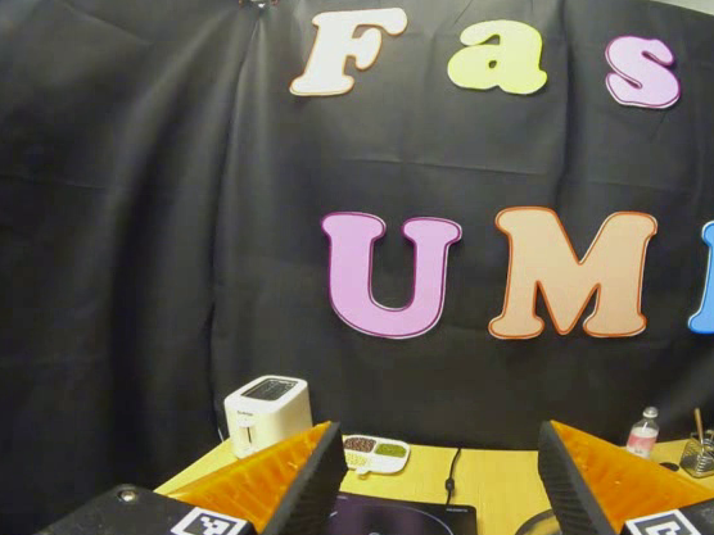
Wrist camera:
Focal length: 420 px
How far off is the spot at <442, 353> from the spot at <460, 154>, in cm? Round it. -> 50
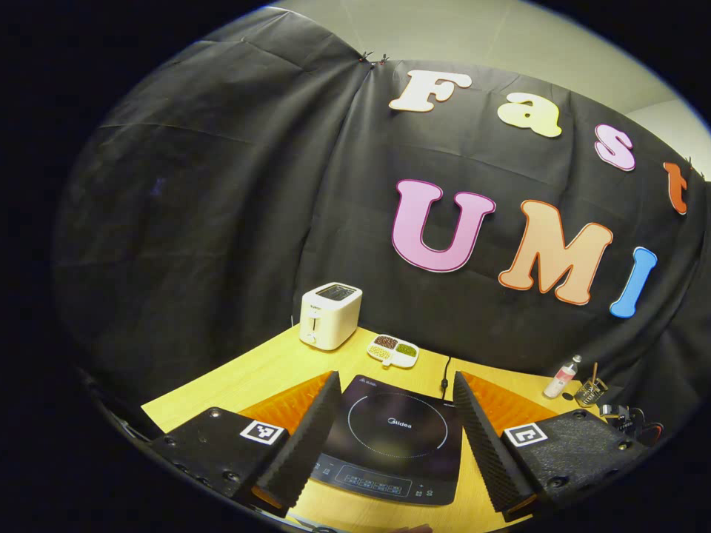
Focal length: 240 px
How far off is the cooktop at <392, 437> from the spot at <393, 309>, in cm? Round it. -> 51
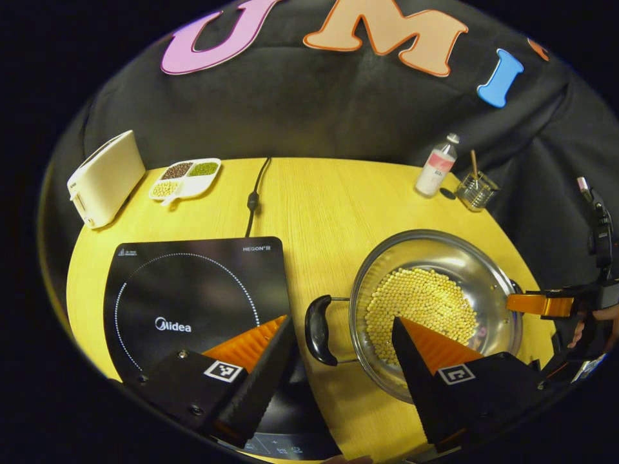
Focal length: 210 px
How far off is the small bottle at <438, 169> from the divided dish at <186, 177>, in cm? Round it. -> 55
